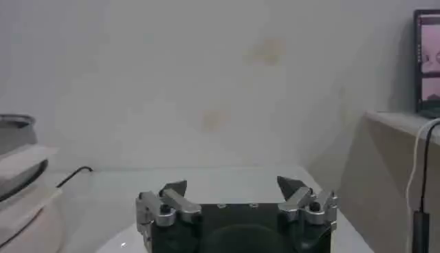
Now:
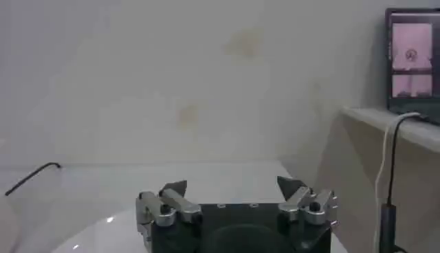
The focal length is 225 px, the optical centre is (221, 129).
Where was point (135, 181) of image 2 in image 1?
[162, 185]
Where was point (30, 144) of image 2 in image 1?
[66, 149]
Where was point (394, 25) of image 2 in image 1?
[422, 26]
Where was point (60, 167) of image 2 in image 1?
[92, 171]
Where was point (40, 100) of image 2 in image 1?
[76, 108]
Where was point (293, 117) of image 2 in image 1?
[317, 122]
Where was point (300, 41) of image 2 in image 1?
[324, 47]
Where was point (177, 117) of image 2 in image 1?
[201, 123]
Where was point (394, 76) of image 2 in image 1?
[423, 79]
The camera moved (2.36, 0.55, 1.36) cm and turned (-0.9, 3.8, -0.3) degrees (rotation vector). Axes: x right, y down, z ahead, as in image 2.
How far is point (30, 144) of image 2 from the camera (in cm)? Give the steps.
Same point in image 1: (66, 149)
Lens distortion: small
Without the rotation = (66, 149) rotated by (0.9, -3.8, 0.3) degrees = (43, 145)
Disparity in x = 43 - 30 = 13 px
Pixels from centre = 43 - 221 = -178 px
Depth = (focal length × move right - pixels from centre × move ahead) / disparity = (225 × 2.36 - (-178) × 1.36) / 13 = (531 - (-242.08)) / 13 = 773.08 / 13 = 59.5 cm
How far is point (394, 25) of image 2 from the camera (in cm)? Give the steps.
Same point in image 1: (422, 26)
Lens distortion: small
Without the rotation = (422, 26) rotated by (0.9, -3.8, 0.3) degrees = (398, 28)
Disparity in x = 398 - 394 = 4 px, too small to triangulate
Depth ≈ 56.9 cm
